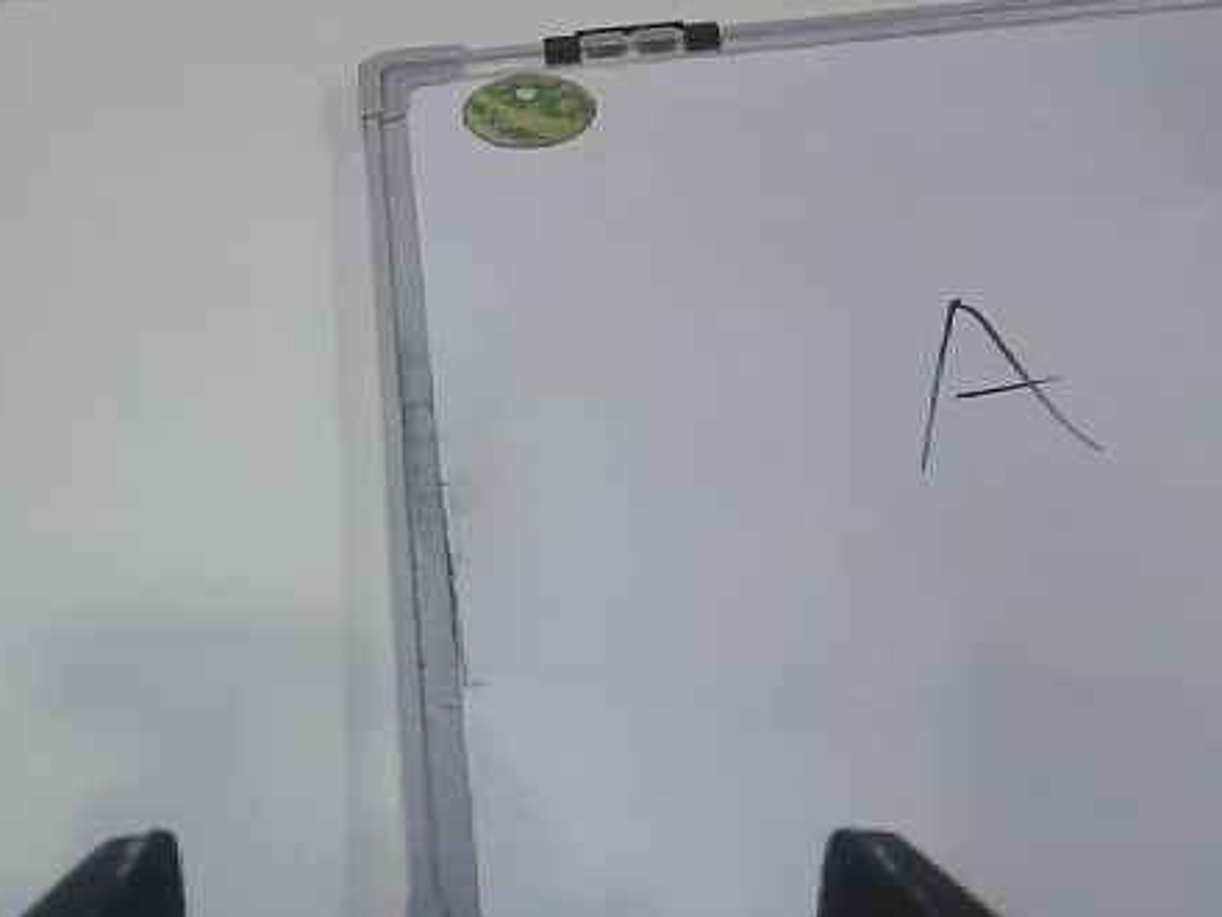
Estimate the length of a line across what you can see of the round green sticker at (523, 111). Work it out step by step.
Physical size ≈ 5.4 cm
Opposite edges: (465, 111), (595, 111)
Size in pixels = 595 - 465 = 130 px
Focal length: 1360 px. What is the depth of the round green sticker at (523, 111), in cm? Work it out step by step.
Distance = focal length * physical size / size in pixels = 1360 * 5.4 / 130 = 56.5 cm
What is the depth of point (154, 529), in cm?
43.6
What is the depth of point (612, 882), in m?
0.340
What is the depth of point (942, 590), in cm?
39.2
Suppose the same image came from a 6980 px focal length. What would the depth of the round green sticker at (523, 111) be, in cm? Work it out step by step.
Distance = focal length * physical size / size in pixels = 6980 * 5.4 / 130 = 289.9 cm
